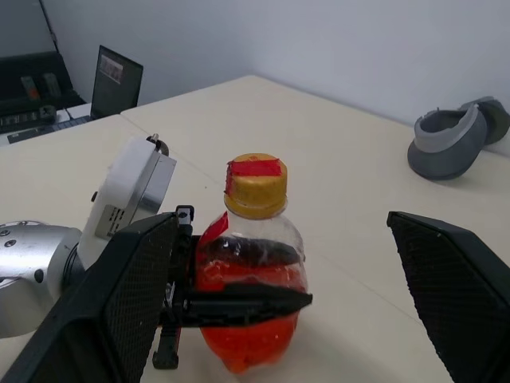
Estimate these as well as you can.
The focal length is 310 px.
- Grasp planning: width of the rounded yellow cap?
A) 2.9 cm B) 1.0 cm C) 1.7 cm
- A
